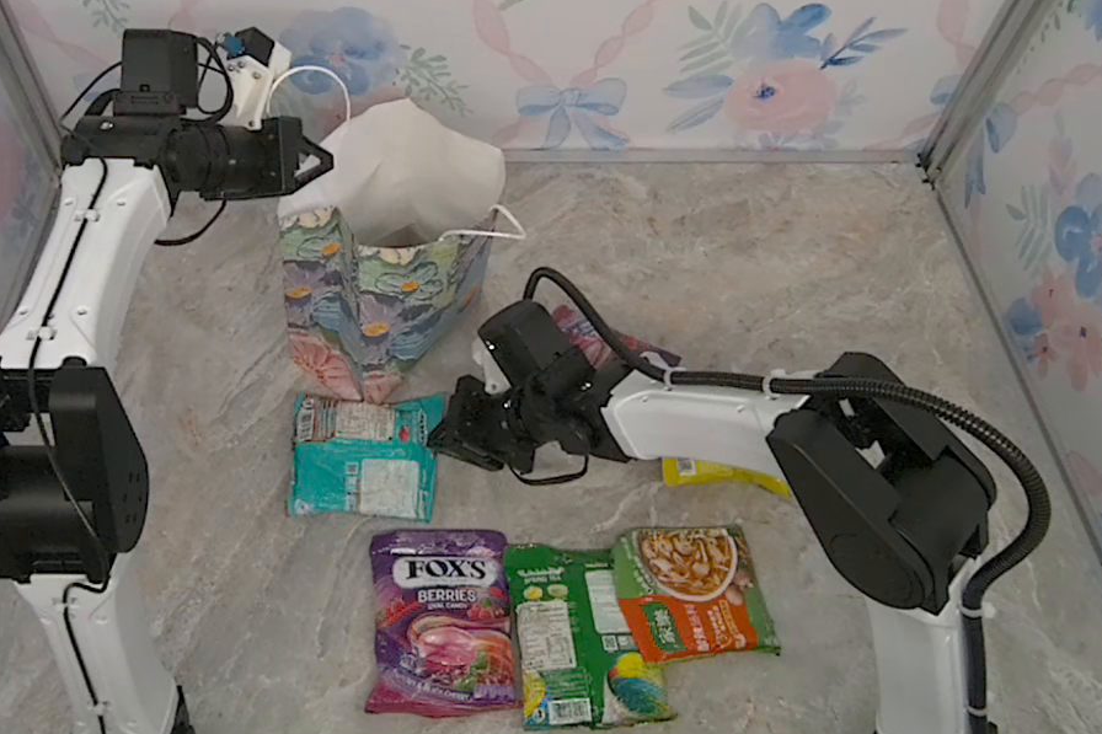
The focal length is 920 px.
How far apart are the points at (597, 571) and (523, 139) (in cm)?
60.0
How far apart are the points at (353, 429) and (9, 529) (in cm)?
44.5
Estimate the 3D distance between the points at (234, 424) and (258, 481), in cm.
7.2
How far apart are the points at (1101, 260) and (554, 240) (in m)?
0.59
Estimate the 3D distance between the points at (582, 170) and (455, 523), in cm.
51.6
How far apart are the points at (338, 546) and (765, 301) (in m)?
0.57
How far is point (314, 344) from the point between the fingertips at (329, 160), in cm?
21.4
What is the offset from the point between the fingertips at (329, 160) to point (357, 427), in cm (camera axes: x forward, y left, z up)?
5.8, -2.2, -26.8
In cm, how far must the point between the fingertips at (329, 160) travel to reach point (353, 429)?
27.6
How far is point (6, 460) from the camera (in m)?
0.54
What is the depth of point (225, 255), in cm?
112.5
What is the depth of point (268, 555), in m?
0.90
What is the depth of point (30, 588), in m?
0.55
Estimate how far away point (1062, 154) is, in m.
1.03
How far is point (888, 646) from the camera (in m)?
0.60
